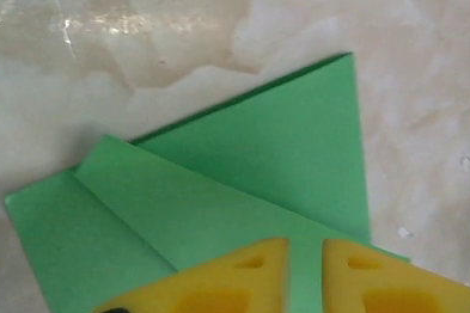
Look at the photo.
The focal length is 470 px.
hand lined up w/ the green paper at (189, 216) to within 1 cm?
no
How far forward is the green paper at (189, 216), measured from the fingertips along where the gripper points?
about 2 cm
